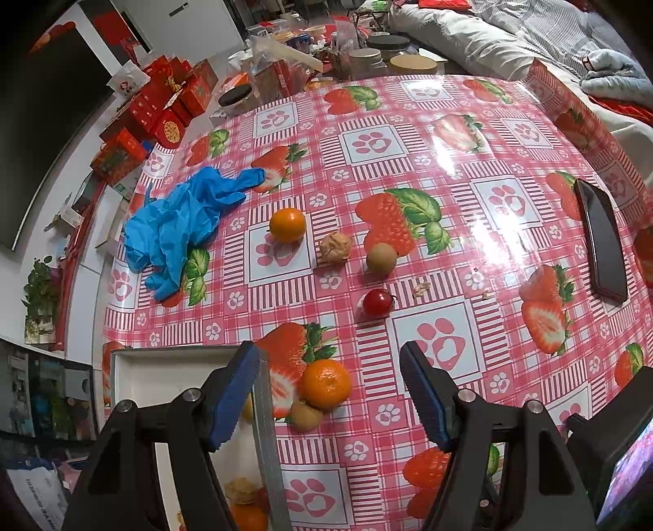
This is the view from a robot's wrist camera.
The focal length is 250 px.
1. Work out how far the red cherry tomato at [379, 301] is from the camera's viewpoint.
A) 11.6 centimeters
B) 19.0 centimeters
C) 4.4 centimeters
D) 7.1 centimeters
B) 19.0 centimeters
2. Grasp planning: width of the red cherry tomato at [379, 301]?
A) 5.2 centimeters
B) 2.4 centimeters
B) 2.4 centimeters
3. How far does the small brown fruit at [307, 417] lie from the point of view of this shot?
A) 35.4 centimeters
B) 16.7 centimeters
B) 16.7 centimeters
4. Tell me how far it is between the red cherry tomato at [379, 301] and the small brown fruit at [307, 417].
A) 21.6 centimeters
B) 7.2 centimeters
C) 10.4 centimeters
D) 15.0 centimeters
C) 10.4 centimeters
